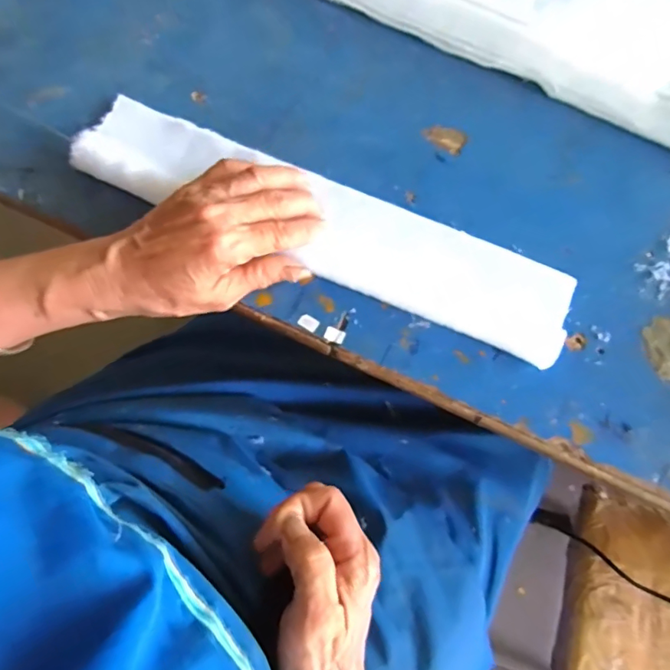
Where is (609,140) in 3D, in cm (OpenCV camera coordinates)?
(19.5, -13.8, 34.3)

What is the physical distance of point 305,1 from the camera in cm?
37.9

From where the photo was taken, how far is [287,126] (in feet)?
1.148

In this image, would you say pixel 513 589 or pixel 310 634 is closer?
pixel 310 634

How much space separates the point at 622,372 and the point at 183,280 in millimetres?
273

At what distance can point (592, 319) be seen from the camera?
0.313 meters

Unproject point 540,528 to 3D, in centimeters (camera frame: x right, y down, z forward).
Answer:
(39.5, 37.3, 93.1)

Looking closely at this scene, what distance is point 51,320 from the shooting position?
28.3 cm

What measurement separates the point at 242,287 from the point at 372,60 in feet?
0.681

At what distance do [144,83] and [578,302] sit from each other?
35.0cm

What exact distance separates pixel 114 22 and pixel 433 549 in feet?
1.552

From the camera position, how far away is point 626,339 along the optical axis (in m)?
0.309

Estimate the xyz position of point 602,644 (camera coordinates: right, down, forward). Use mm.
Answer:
(252, 291, 454)

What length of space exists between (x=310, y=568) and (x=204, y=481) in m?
0.107

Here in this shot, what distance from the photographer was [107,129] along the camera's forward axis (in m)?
0.340

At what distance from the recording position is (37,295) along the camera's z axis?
0.279 metres

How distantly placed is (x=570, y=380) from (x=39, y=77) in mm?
437

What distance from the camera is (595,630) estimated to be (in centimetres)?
45.8

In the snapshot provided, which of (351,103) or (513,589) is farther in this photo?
(513,589)

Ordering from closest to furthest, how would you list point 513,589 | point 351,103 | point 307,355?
point 351,103
point 307,355
point 513,589

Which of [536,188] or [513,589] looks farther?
[513,589]

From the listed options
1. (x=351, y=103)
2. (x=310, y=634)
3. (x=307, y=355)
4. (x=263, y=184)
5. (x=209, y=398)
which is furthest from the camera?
(x=307, y=355)

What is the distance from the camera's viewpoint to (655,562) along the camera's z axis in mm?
475
